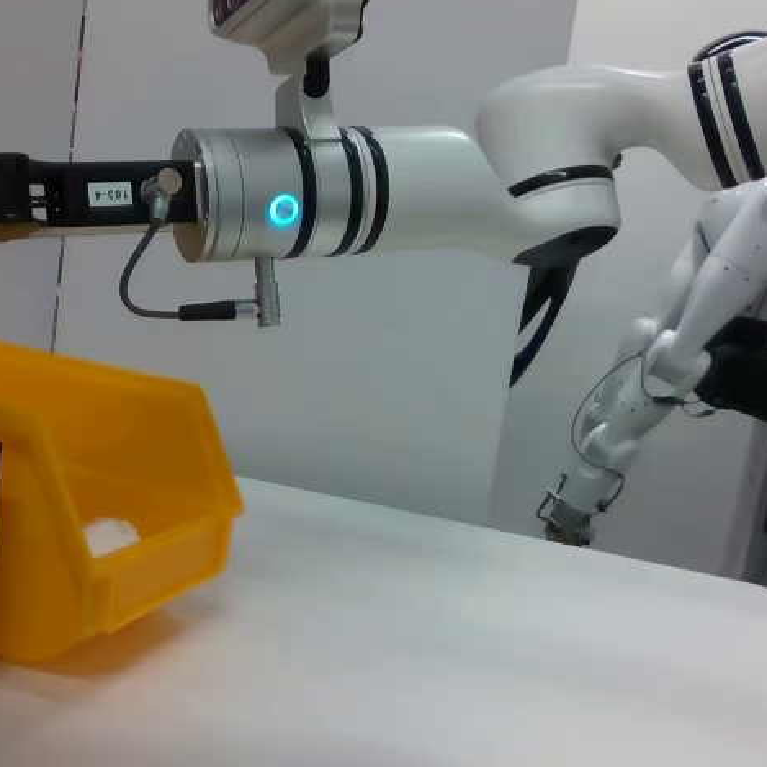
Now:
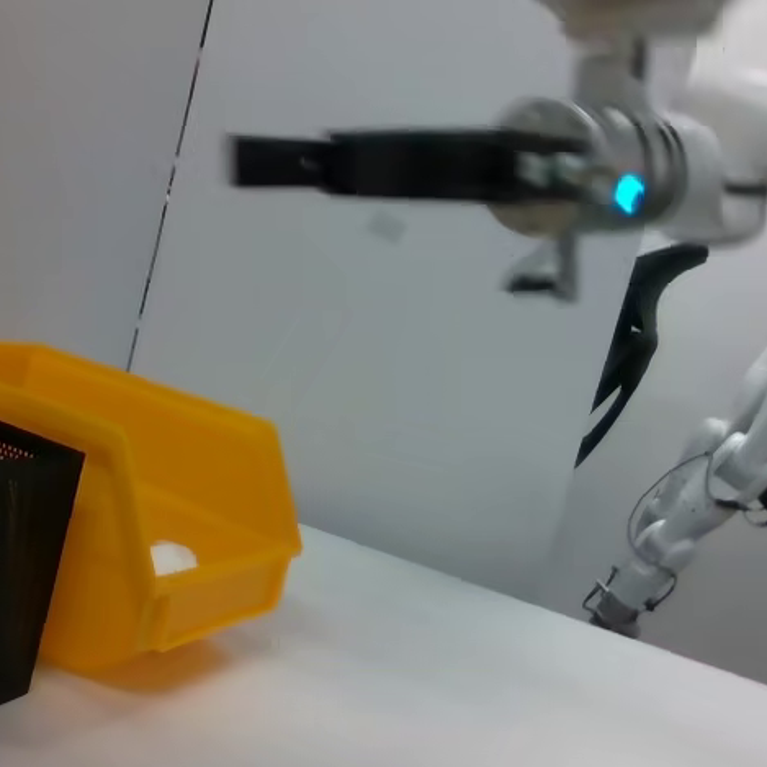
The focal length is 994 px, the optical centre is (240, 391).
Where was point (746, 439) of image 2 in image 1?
[676, 335]
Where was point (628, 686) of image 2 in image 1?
[579, 597]
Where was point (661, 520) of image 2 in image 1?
[603, 424]
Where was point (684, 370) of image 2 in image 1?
[611, 273]
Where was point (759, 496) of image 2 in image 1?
[694, 389]
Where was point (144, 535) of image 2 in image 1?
[75, 519]
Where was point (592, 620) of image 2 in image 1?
[547, 530]
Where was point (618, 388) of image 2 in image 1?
[548, 300]
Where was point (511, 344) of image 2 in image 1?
[434, 272]
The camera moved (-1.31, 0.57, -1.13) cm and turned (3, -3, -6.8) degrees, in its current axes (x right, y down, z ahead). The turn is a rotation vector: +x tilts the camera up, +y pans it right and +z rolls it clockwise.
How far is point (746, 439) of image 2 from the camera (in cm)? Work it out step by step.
Match in image 1: (676, 335)
Lens distortion: small
Corrected for the turn = (676, 335) rotated by (-3, 3, 6.8) degrees = (740, 443)
Shift in x = 740 - 746 = -6 px, too small to triangulate
Depth ~ 169.0 cm
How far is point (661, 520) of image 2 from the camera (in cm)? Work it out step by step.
Match in image 1: (603, 424)
Lens distortion: small
Corrected for the turn = (603, 424) rotated by (-3, 3, 6.8) degrees = (655, 524)
Shift in x = 655 - 661 = -6 px, too small to triangulate
Depth ~ 178.9 cm
